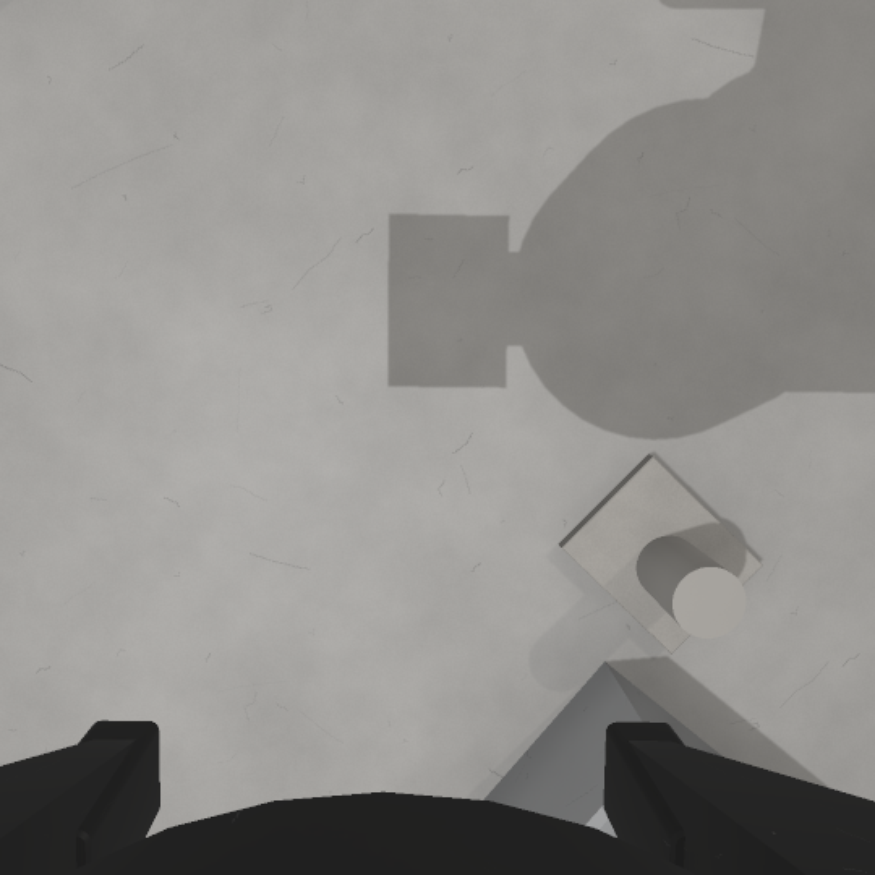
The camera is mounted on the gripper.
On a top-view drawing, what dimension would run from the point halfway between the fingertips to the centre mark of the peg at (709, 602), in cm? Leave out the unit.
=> 12.2
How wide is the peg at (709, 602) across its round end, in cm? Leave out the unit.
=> 2.7
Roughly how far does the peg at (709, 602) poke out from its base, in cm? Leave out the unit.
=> 5.0
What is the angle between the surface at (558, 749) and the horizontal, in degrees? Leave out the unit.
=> 90
